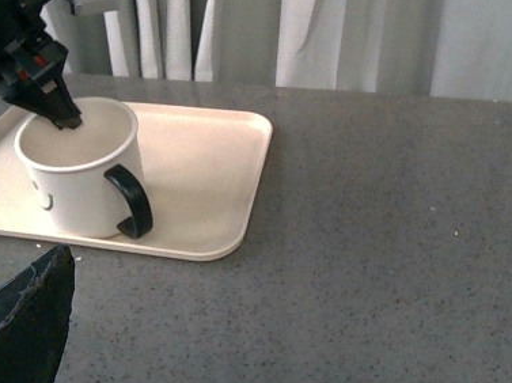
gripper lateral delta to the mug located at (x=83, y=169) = left 13.5 centimeters
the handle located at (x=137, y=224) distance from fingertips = 34.9 centimeters
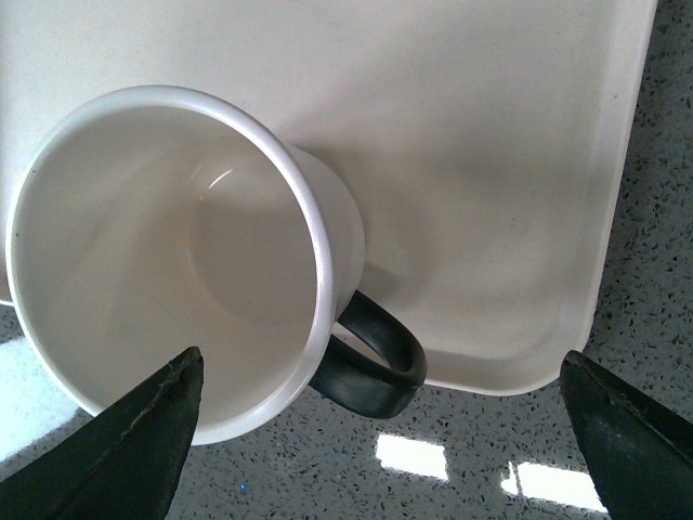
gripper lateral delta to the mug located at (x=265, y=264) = left 4.5 centimeters
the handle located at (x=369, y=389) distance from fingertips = 2.3 centimeters
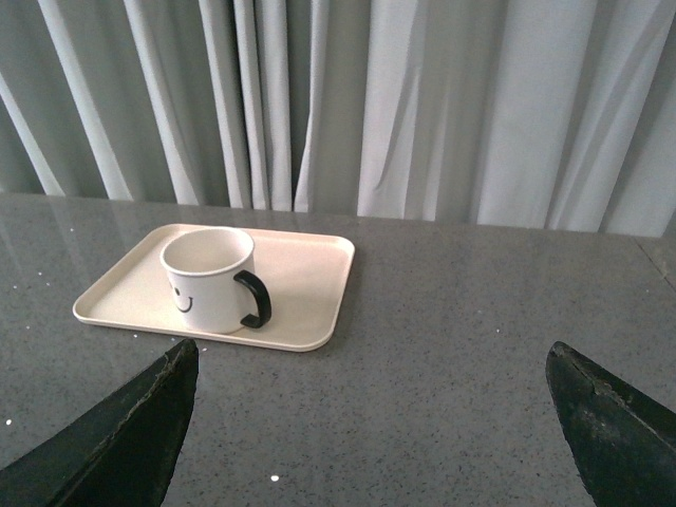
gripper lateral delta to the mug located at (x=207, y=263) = left 16.0 centimeters
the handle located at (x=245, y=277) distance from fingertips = 33.2 centimeters
